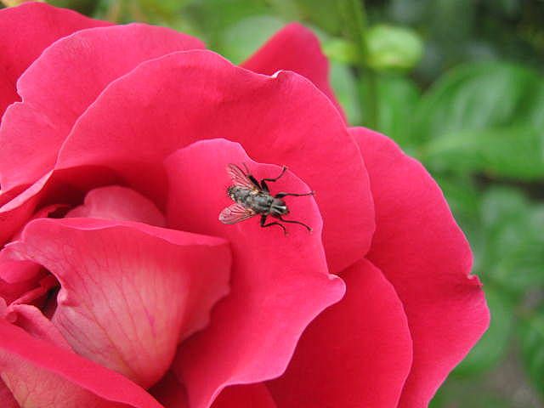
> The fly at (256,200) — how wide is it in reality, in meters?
0.008
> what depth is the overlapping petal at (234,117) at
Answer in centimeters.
12.3
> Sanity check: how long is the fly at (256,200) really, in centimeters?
1.2
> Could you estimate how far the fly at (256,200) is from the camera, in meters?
0.124
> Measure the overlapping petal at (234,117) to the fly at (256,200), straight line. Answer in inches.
0.4
